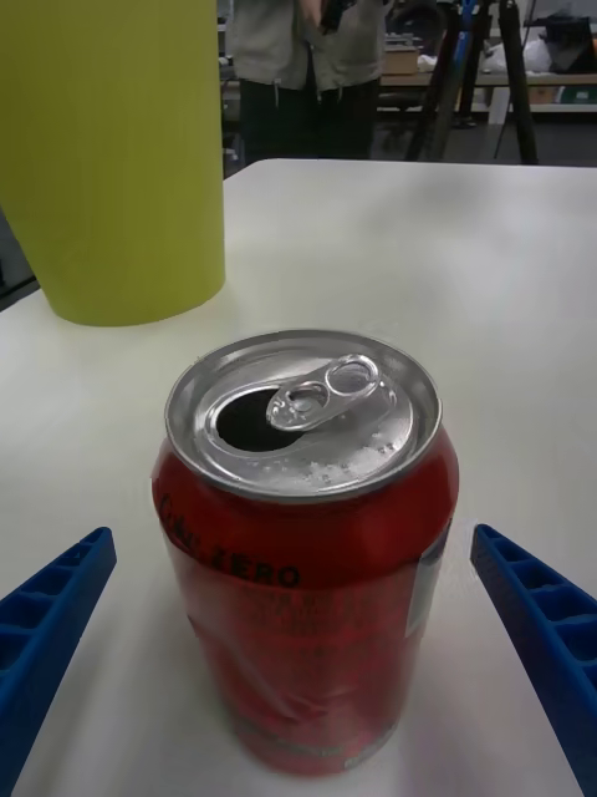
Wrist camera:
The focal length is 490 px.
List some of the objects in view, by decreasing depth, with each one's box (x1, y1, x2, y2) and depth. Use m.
1. white plastic bag: [418, 55, 437, 72], 2.331 m
2. cardboard box: [383, 45, 418, 75], 2.308 m
3. white plastic bag: [483, 39, 551, 73], 1.976 m
4. black tripod: [405, 0, 539, 164], 1.053 m
5. yellow-green bucket: [0, 0, 224, 325], 0.335 m
6. red soda can: [153, 330, 458, 775], 0.087 m

